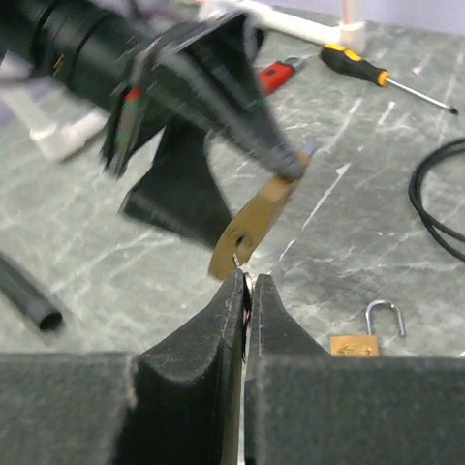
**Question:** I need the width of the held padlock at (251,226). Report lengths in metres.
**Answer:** About 0.017 metres.

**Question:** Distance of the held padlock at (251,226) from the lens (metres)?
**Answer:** About 0.199 metres.

